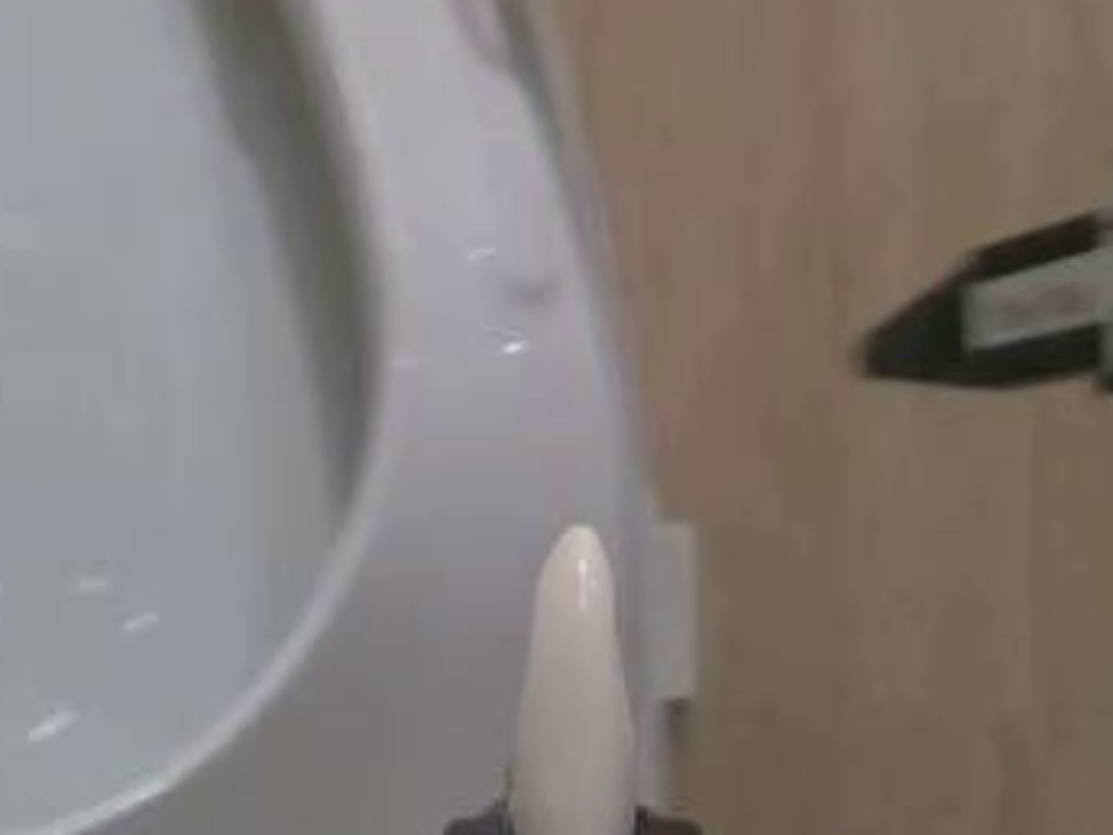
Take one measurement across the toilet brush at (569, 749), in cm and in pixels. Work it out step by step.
True span ≈ 2.1 cm
Endpoints: (516, 749), (635, 749)
Span in pixels = 635 - 516 = 119 px
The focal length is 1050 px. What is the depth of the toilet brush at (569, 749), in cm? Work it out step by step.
Depth = focal length * true span / span in pixels = 1050 * 2.1 / 119 = 18.5 cm
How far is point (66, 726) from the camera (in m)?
0.277
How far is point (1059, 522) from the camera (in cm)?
51.1
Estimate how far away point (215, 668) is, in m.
0.293
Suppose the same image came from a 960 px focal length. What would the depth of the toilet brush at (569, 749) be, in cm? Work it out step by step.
Depth = focal length * true span / span in pixels = 960 * 2.1 / 119 = 16.9 cm
